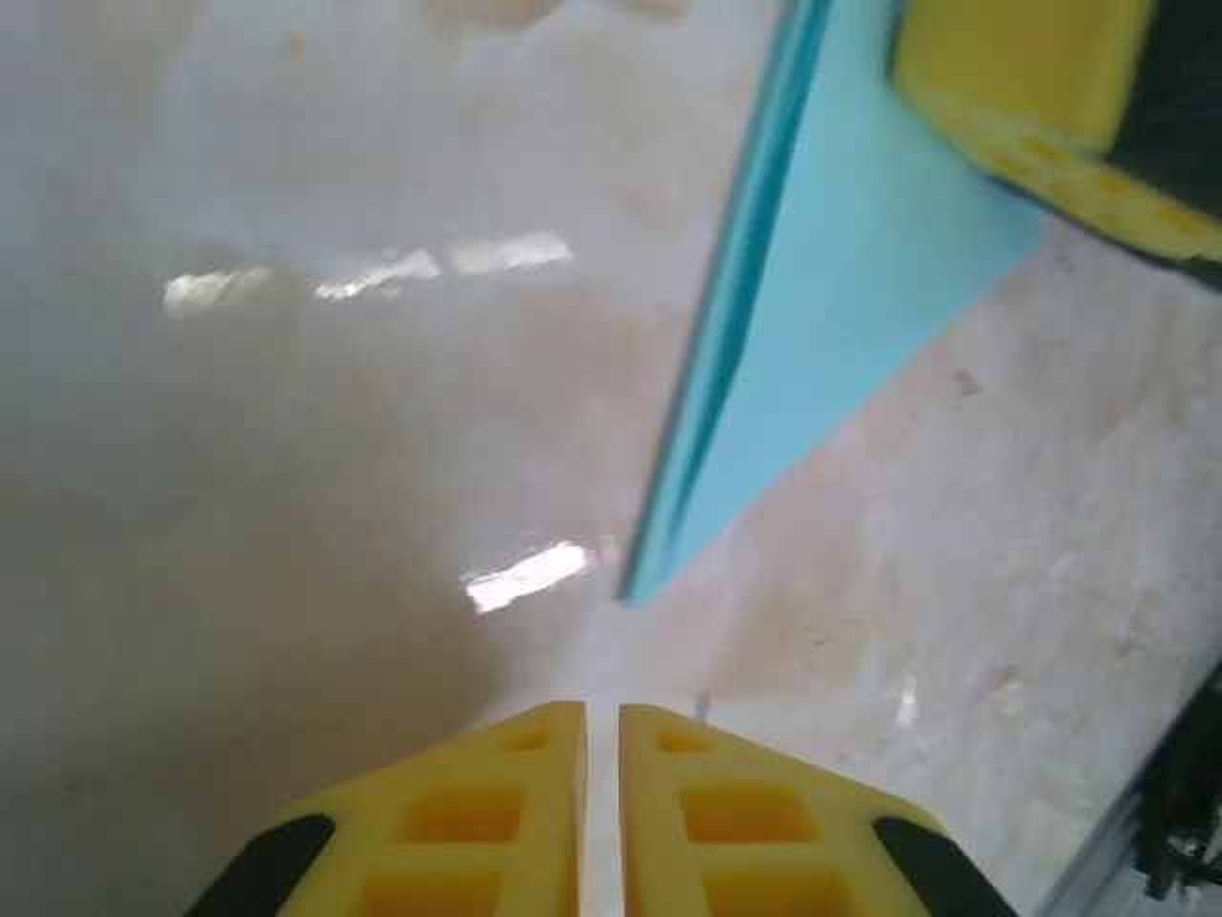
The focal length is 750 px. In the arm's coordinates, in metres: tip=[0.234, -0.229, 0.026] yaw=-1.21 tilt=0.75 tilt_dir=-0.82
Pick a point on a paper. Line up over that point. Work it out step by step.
Paper: pixel (841, 287)
Going straight down, the gripper lands at: (531, 691)
Error right in the image ≈ 0.066 m
Error up in the image ≈ 0.058 m
Image right, in the arm's axes = (cos(yaw), sin(yaw)) = (cos(-1.21), sin(-1.21)) = (0.353, -0.936)
Image up, in the arm's axes = (-sin(yaw), cos(yaw)) = (0.936, 0.353)
Move = error right × image right + error up × image up = 0.066 × (0.353, -0.936) + 0.058 × (0.936, 0.353) = (0.078, -0.041) m
Target = tip + move = (0.234, -0.229) + (0.078, -0.041) = (0.312, -0.270) m
Distance to move = √(0.078² + (-0.041)²) = 0.088 m
Lined up before moving (within 0.02 m)? 0.088 ≥ 0.02, so no
